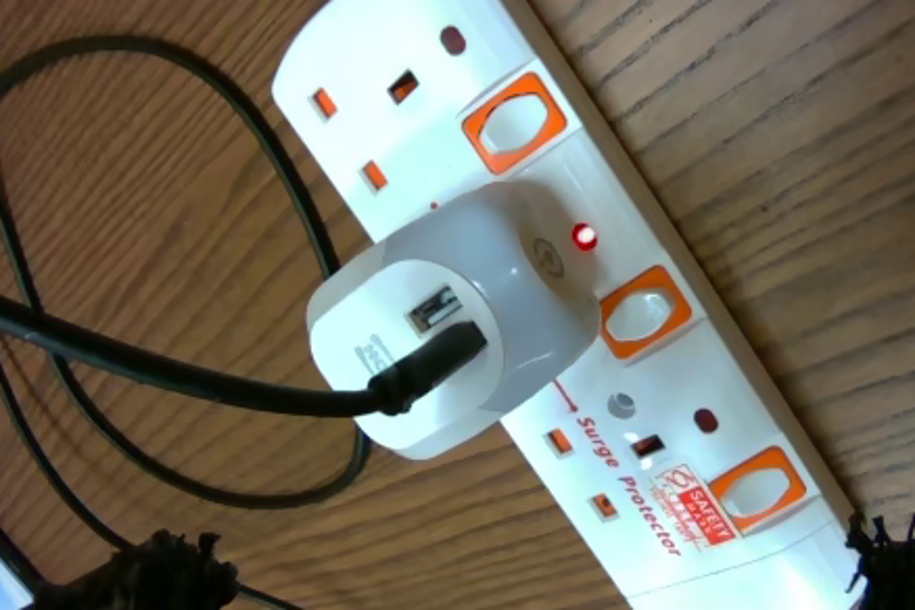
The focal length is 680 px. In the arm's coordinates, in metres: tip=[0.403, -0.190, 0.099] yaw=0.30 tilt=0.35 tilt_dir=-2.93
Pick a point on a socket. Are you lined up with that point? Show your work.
Socket: pixel (759, 425)
Where the gripper would land: (659, 348)
Gap right in the image ≈ 0.026 m
Gap up in the image ≈ -0.018 m
Image right, in the arm's axes = (cos(yaw), sin(yaw)) = (cos(0.30), sin(0.30)) = (0.955, 0.296)
Image up, in the arm's axes = (-sin(yaw), cos(yaw)) = (-0.296, 0.955)
Move = gap right × image right + gap up × image up = 0.026 × (0.955, 0.296) + (-0.018) × (-0.296, 0.955) = (0.030, -0.009) m
Target = tip + move = (0.403, -0.190) + (0.030, -0.009) = (0.433, -0.199) m
Distance to move = √(0.030² + (-0.009)²) = 0.031 m
Lined up (within 0.02 m)? 0.031 ≥ 0.02, so no
